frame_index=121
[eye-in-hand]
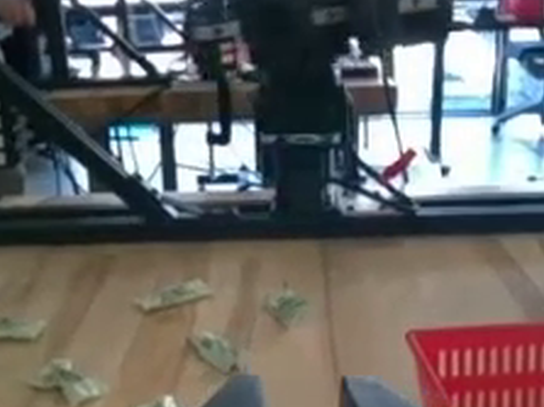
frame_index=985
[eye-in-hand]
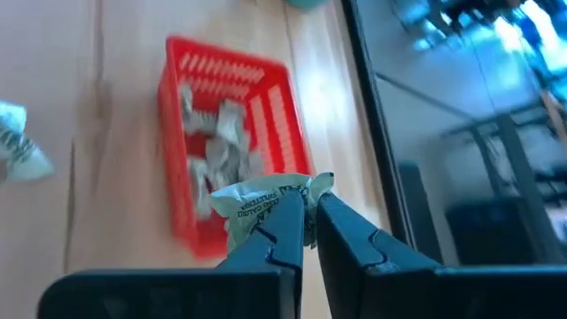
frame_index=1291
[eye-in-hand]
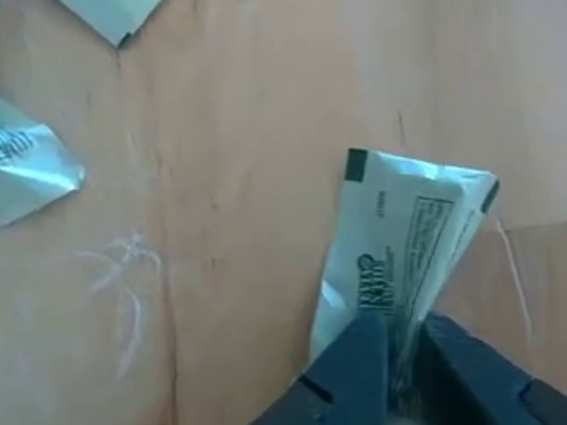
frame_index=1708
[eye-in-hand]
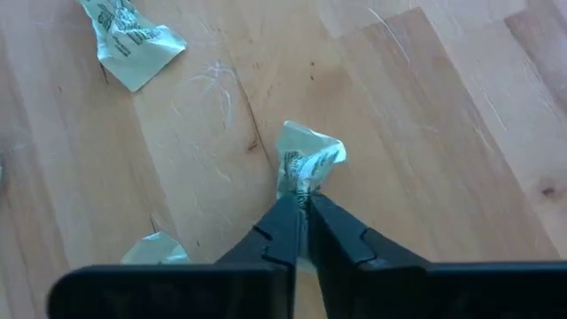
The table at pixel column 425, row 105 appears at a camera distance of 11.9 centimetres.
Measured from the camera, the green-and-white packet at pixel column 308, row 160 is 10.9 centimetres away.
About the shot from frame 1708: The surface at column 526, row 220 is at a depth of 11.1 centimetres.
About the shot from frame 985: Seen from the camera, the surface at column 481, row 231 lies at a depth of 225.6 centimetres.
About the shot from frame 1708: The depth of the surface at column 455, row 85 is 12.1 centimetres.
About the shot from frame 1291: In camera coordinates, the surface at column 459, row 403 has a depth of 7.1 centimetres.
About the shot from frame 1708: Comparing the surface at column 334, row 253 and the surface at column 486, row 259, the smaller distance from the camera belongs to the surface at column 334, row 253.
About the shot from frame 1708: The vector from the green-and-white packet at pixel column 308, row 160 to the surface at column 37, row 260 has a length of 11.3 centimetres.
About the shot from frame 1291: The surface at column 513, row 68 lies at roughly 11.0 centimetres from the camera.
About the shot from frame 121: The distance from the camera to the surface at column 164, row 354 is 53.3 centimetres.
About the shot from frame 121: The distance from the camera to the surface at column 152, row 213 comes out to 77.6 centimetres.
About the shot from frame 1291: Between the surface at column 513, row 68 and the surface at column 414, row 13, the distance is 2.4 centimetres.
